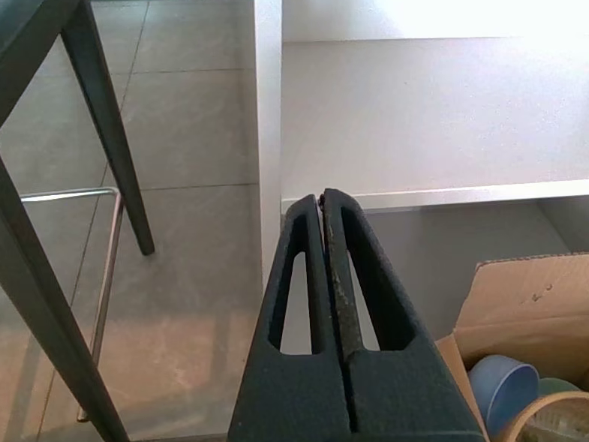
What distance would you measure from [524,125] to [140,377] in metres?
0.675

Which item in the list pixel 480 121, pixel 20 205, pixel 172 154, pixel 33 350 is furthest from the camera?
pixel 172 154

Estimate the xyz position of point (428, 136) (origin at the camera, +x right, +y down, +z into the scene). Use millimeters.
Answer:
(138, -87, 497)

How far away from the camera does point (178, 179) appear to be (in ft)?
3.820

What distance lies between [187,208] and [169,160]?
19.5cm

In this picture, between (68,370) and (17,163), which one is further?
(17,163)

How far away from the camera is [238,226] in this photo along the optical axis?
105.5 centimetres

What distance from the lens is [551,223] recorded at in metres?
0.892

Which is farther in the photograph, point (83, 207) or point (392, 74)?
point (83, 207)

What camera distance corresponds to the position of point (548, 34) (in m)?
0.686

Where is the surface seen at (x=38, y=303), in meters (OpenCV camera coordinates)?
(-0.243, 0.079, 0.451)

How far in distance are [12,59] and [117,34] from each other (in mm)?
1477

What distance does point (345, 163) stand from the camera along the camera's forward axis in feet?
1.515

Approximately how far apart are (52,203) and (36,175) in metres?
0.129

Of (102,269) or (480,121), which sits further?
(102,269)

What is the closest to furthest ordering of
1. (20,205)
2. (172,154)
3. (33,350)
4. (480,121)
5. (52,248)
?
(20,205) → (480,121) → (33,350) → (52,248) → (172,154)

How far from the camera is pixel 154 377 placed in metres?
0.791

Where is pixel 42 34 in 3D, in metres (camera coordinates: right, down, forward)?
(-0.255, -0.189, 0.481)

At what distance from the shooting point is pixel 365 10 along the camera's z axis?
0.648 metres

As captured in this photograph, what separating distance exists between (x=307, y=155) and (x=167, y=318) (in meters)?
0.533

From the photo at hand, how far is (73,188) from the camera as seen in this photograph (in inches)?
44.39

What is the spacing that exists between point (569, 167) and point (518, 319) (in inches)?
8.55

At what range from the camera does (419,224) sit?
0.880 metres
